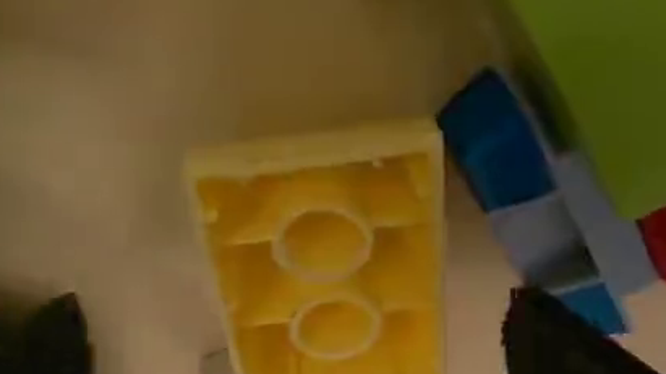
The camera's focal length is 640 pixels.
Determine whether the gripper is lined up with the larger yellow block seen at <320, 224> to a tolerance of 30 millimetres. yes
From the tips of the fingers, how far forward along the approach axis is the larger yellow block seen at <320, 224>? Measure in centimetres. 0.6 centimetres
